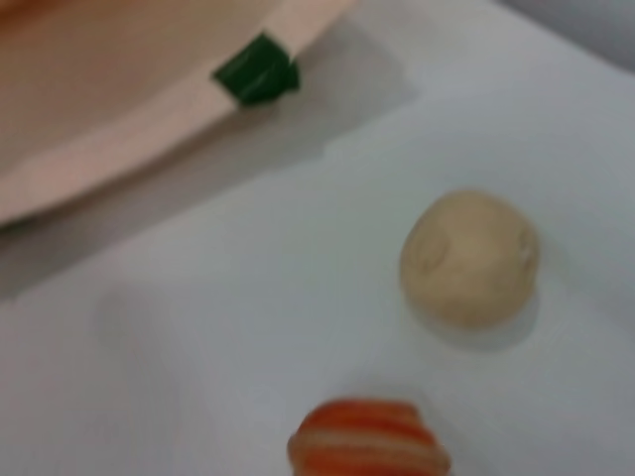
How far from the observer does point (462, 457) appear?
246 millimetres

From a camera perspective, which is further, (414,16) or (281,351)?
(414,16)

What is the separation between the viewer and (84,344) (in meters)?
0.282

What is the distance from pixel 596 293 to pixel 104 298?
23.5 centimetres

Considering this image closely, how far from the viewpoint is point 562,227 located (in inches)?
12.02

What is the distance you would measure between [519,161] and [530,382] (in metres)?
0.127

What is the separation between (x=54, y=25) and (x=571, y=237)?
325 millimetres

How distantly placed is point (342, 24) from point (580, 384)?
0.271 meters

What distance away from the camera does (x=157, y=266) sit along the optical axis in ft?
1.000

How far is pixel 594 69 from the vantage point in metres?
0.369

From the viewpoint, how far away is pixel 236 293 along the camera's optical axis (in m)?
0.293

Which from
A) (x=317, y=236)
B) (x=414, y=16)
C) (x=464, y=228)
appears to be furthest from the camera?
(x=414, y=16)

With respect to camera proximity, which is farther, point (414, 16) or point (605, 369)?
point (414, 16)

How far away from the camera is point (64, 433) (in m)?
0.259

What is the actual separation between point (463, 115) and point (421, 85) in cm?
3.5

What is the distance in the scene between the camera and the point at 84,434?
25.8 centimetres

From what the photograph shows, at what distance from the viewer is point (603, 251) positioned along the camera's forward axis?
29.6cm

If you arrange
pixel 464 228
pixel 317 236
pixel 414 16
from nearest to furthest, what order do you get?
pixel 464 228 → pixel 317 236 → pixel 414 16

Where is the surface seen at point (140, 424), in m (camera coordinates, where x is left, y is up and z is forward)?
(0.079, -0.080, 0.259)

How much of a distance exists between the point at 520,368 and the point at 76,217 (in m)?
0.237

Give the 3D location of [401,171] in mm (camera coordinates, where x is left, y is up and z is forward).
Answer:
(-43, 38, 331)

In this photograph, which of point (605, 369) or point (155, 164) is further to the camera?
point (155, 164)

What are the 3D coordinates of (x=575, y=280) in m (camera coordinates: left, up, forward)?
(-0.120, -0.019, 0.288)
